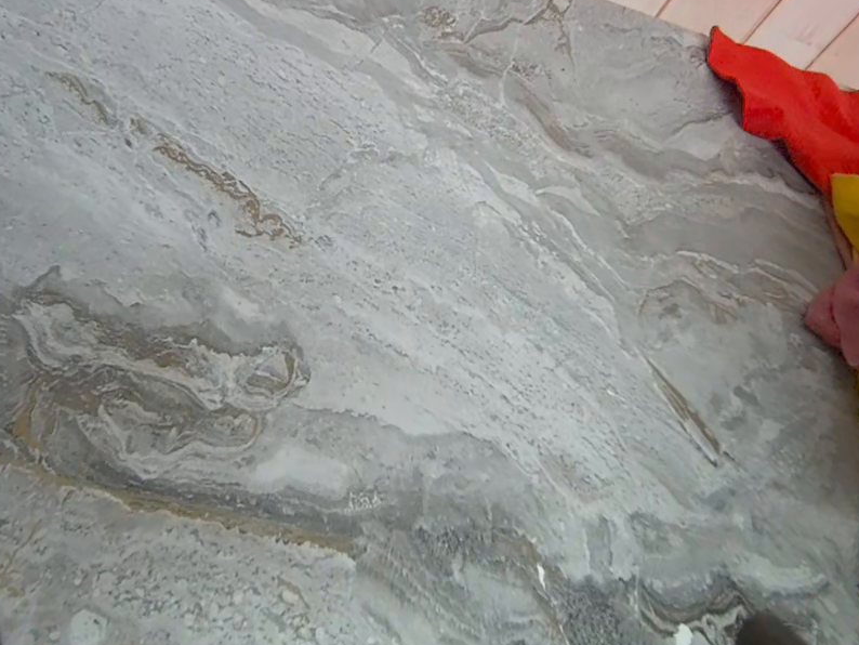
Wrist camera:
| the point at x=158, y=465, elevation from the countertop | 0.0cm |
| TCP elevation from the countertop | 14.7cm |
